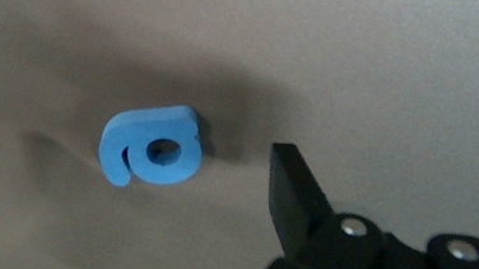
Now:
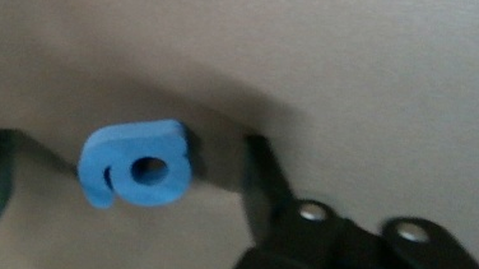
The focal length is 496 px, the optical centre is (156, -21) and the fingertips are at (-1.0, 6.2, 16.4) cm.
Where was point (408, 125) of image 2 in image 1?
[401, 112]
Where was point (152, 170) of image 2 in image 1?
[166, 151]
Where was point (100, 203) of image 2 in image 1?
[118, 181]
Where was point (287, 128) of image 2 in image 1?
[290, 113]
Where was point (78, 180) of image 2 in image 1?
[98, 160]
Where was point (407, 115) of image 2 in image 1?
[399, 102]
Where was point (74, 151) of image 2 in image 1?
[94, 133]
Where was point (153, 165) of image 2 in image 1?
[167, 146]
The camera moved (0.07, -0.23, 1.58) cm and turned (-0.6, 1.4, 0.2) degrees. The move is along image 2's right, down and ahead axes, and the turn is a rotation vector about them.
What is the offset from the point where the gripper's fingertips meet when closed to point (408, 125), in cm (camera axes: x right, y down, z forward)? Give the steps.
Match in image 1: (401, 112)
Lens distortion: small
Corrected for the turn = (401, 112) rotated by (0.6, -1.4, -0.2) degrees = (386, 104)
Shift in x = 386 - 408 = -22 px
Pixels from centre = 386 - 156 = 230 px
Depth = (focal length × move right - pixels from centre × move ahead) / shift = (496 × 0.07 - 230 × 1.58) / (-22) = (34.72 - 363.4) / (-22) = -328.68 / (-22) = 14.9 cm
Right of the camera = (x - centre x) × depth / focal length = (408 - 156) × 14.9 / 496 = 7.6 cm
Down from the camera = (y - centre y) × depth / focal length = (125 - (-21)) × 14.9 / 496 = 4.4 cm
Offset = (right, down, depth) - fingertips = (7.6, 4.4, 14.9) - (-1.0, 6.2, 16.4) = (8.6, -1.8, -1.5) cm
Between the fingers? no
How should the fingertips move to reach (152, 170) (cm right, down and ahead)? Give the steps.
Match in image 1: (166, 151)
Lens distortion: small
Corrected for the turn = (166, 151) rotated by (0.6, -1.4, -0.2) degrees = (154, 145)
Shift in y = 145 - 170 = -25 px
Pixels from centre = 145 - (-21) = 166 px
Depth = (focal length × move down - pixels from centre × move ahead) / shift = (496 × (-0.23) - 166 × 1.58) / (-25) = (-114.08 - 262.28) / (-25) = -376.36 / (-25) = 15.1 cm
Right of the camera = (x - centre x) × depth / focal length = (152 - 156) × 15.1 / 496 = -0.1 cm
Down from the camera = (y - centre y) × depth / focal length = (170 - (-21)) × 15.1 / 496 = 5.8 cm
Offset = (right, down, depth) - fingertips = (-0.1, 5.8, 15.1) - (-1.0, 6.2, 16.4) = (0.9, -0.4, -1.3) cm
Between the fingers? yes
